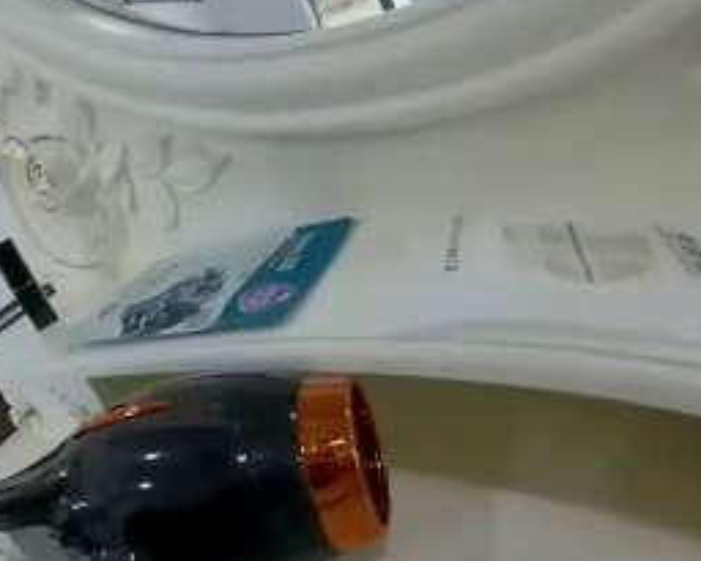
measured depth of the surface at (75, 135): 0.257 m
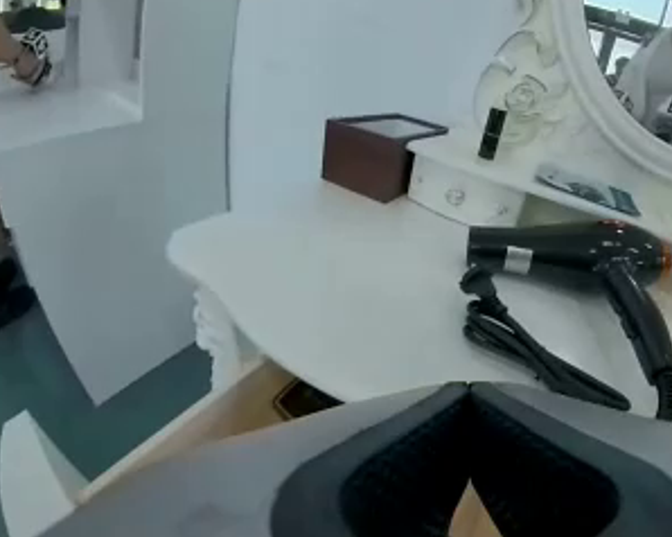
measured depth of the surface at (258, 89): 0.844 m
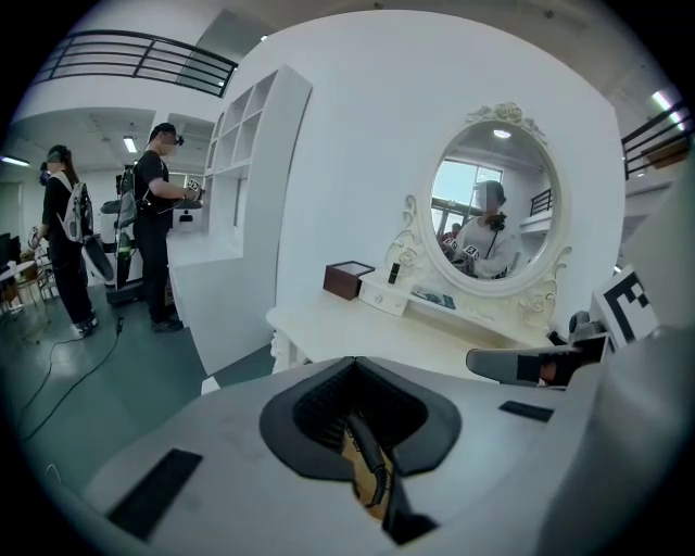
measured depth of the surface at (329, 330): 0.406 m
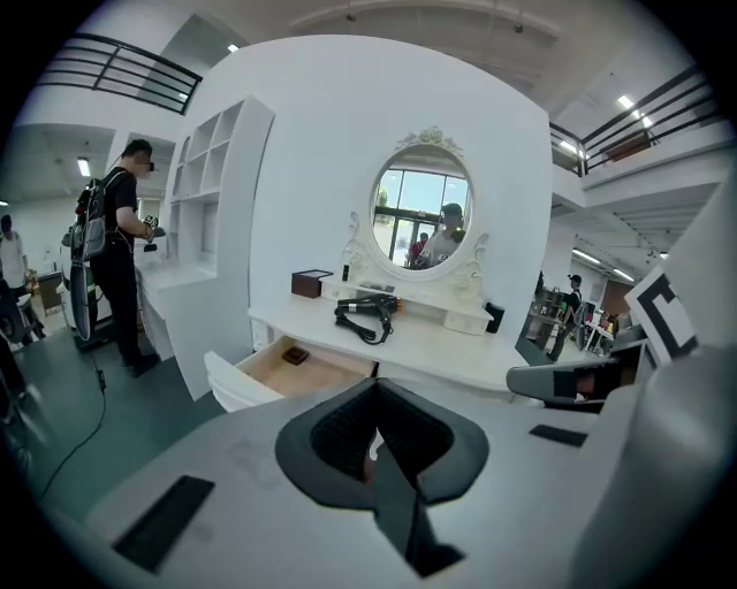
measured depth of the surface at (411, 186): 0.697 m
